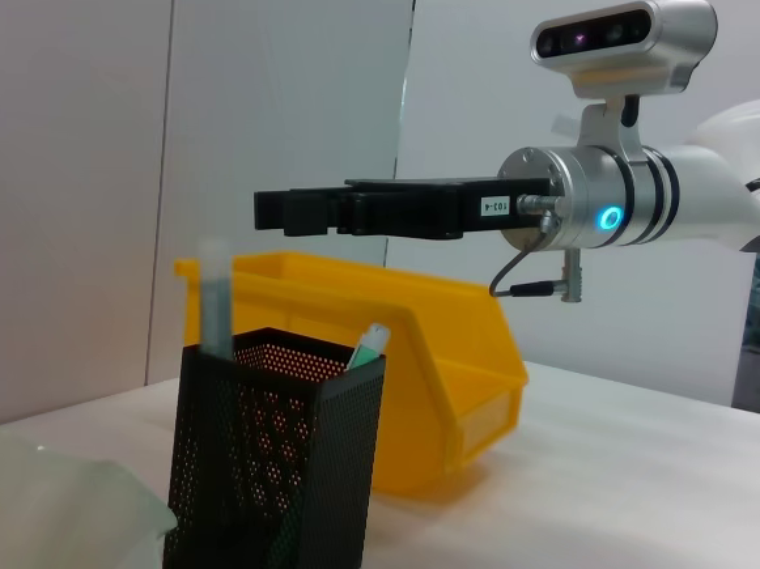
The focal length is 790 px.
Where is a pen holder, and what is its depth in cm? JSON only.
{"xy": [276, 445], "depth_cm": 34.2}
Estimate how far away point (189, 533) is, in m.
0.366
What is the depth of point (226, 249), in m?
0.723
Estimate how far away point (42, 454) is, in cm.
37.9
